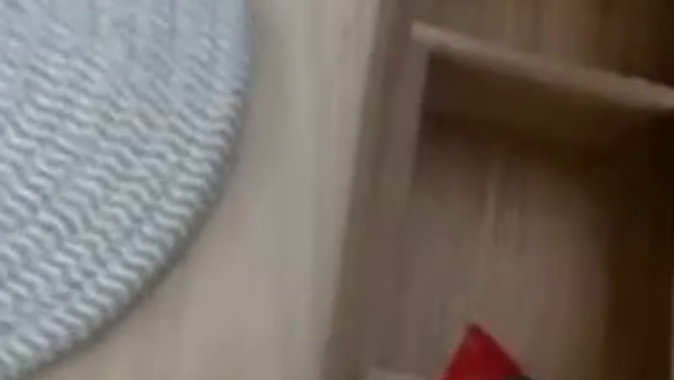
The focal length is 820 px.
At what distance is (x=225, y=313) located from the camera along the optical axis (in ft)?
0.663

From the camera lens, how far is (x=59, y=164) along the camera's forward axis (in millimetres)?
204

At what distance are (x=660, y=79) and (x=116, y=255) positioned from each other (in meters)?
0.140

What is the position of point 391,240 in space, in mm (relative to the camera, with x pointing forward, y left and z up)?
(167, -11, -10)

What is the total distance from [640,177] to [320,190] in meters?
0.084

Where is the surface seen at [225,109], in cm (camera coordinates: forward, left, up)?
(21.4, 2.7, 2.0)

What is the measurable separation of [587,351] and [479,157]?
60 mm

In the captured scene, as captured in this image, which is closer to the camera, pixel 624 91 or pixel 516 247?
pixel 624 91

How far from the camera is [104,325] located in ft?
0.646

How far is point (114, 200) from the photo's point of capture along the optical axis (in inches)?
7.98

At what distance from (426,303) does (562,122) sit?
0.189ft

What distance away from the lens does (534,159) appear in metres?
0.222

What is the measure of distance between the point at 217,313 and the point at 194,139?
0.143ft

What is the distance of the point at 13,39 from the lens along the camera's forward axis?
21.3 cm

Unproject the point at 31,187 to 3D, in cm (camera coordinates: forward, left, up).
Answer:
(20.1, 7.0, 0.0)

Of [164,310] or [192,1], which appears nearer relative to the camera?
[164,310]

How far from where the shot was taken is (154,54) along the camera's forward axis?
21.7 centimetres

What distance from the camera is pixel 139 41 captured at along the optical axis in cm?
21.7

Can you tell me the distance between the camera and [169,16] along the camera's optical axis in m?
0.221

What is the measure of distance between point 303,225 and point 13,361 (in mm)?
73

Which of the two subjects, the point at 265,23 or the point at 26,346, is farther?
the point at 265,23
